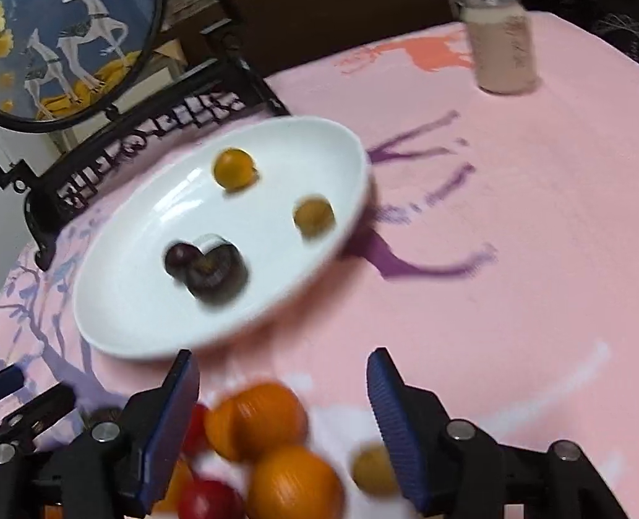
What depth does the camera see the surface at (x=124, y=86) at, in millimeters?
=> 396 millimeters
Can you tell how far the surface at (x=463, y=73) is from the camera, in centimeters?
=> 35.7 centimeters
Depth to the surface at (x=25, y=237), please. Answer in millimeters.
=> 1106 millimeters
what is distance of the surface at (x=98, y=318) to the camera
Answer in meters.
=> 0.252 meters
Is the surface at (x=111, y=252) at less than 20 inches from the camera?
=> yes
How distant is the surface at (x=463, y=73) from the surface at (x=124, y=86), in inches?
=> 15.8 inches
